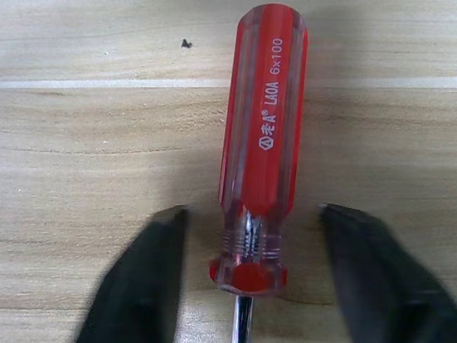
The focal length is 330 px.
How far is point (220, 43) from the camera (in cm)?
12.2
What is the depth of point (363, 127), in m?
0.112
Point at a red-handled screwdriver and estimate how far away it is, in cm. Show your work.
Location: (260, 163)
Endpoints: (221, 175), (294, 182)
Size in pixels = √((294 - 221)² + (182 - 175)²) = 73 px
Actual size ≈ 2.2 cm
Distance from the camera = focal length × actual size / size in pixels = 330 × 2.2 / 73 = 9.9 cm
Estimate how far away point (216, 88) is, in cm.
11.9
